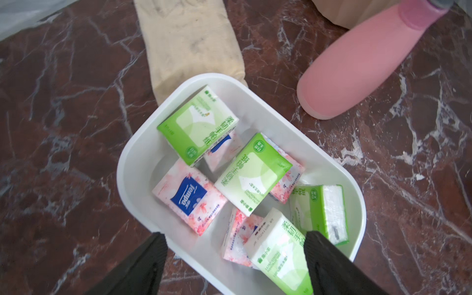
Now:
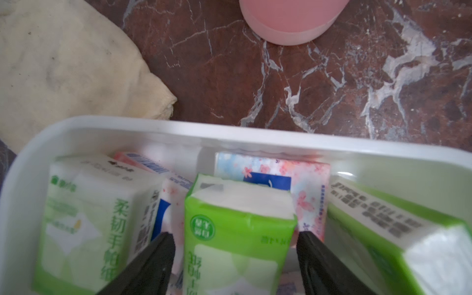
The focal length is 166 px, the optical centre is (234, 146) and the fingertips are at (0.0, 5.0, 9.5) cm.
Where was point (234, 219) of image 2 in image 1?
[273, 150]
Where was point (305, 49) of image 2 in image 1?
[314, 121]
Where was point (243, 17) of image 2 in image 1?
[296, 89]
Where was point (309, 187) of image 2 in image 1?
[293, 170]
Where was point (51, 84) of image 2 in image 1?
[193, 48]
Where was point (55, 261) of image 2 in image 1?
[185, 122]
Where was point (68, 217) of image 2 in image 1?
[204, 109]
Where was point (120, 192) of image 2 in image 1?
[232, 115]
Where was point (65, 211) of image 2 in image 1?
[204, 106]
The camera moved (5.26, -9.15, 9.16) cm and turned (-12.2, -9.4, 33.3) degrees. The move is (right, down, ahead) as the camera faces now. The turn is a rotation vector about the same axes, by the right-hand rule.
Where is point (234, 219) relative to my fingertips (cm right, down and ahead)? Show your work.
Match in image 1: (273, 150)
Lens distortion: small
Corrected for the turn = (273, 150) rotated by (12.2, 9.4, -33.3) degrees = (288, 83)
Shift in y = 83 - 219 = -136 px
Pixels from centre = 83 - 146 = -63 px
Depth = (focal length * move down - pixels from centre * move ahead) / shift = (166 * (-9.15) - (-63) * 9.16) / (-136) = (-1518.9 - (-577.08)) / (-136) = -941.82 / (-136) = 6.9 cm
Right of the camera = (x - centre x) * depth / focal length = (234 - 234) * 6.9 / 166 = 0.0 cm
Down from the camera = (y - centre y) * depth / focal length = (219 - 146) * 6.9 / 166 = 3.0 cm
Offset = (right, down, depth) - fingertips = (0.0, 3.0, 6.9) - (0.0, 5.0, 9.5) = (0.0, -2.0, -2.6) cm
Between the fingers? no
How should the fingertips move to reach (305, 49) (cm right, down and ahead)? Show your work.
Match in image 1: (314, 121)
Lens distortion: small, but non-square pixels can throw off triangulation
Depth by eye: about 13.3 cm
Right of the camera: about 5.7 cm
Down from the camera: about -7.3 cm
Offset = (right, down, depth) - fingertips = (5.7, -7.3, 13.3) - (0.0, 5.0, 9.5) = (5.7, -12.3, 3.8) cm
Between the fingers? no
